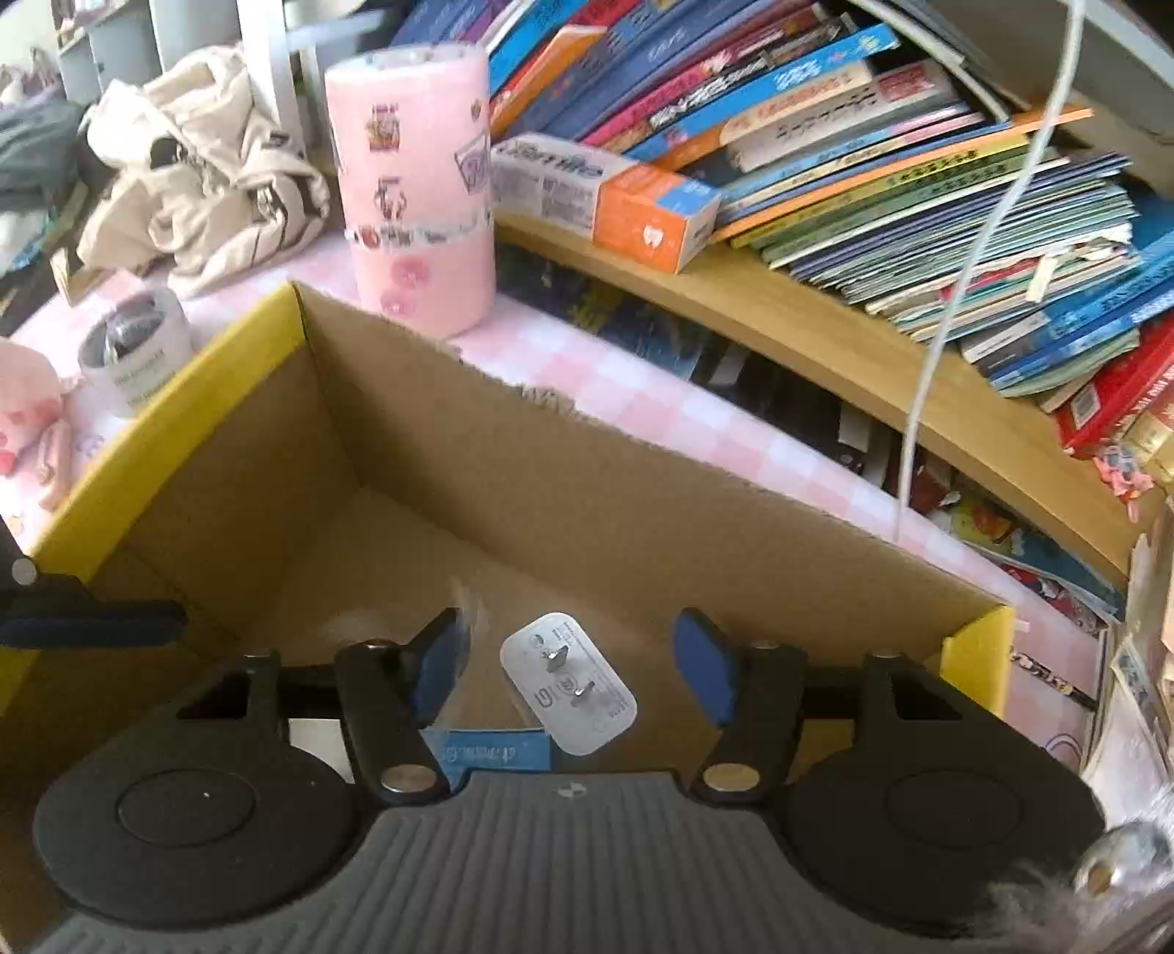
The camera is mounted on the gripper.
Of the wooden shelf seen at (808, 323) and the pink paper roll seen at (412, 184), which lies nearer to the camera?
the pink paper roll

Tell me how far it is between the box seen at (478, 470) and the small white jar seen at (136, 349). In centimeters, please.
roughly 24.8 cm

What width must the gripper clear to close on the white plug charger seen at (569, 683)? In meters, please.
roughly 0.036 m

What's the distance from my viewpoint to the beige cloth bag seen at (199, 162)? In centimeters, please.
roughly 30.3 cm

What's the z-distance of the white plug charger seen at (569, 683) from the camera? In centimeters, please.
roughly 20.8 cm

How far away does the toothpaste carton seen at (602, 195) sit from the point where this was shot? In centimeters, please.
roughly 28.3 cm

